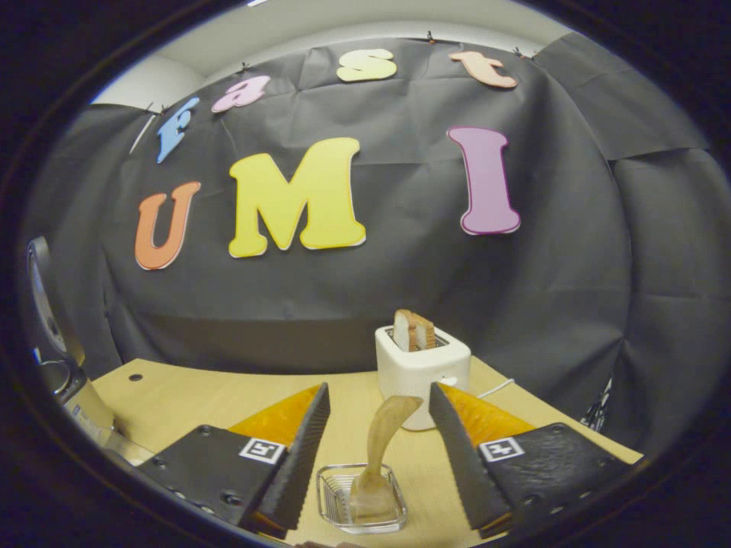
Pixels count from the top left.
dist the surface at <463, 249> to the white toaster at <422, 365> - 322 millimeters
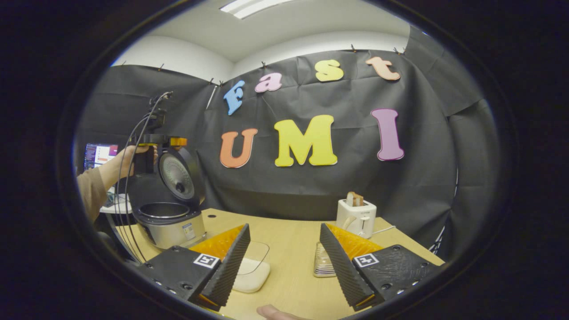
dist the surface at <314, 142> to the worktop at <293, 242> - 560 millimeters
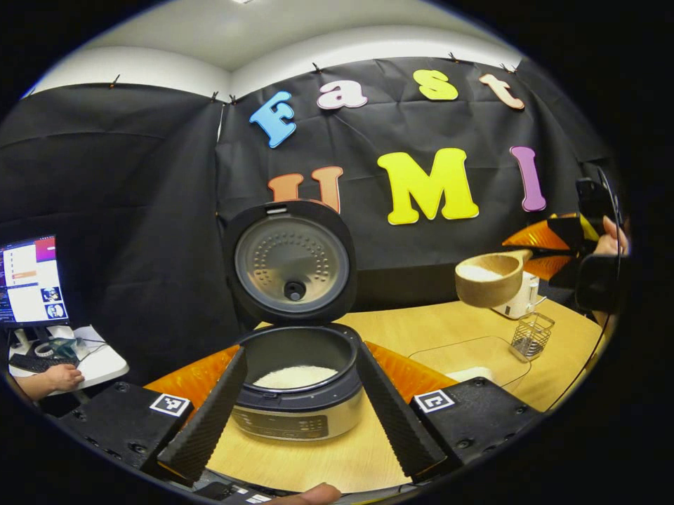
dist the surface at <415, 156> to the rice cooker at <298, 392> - 817 millimeters
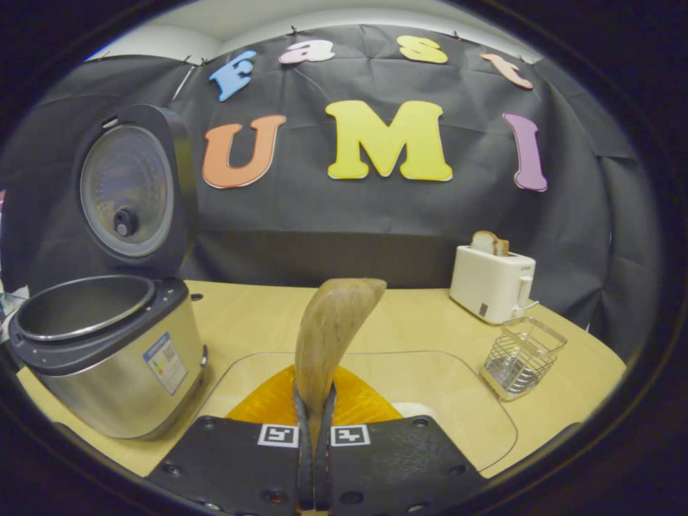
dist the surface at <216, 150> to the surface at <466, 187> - 820 millimeters
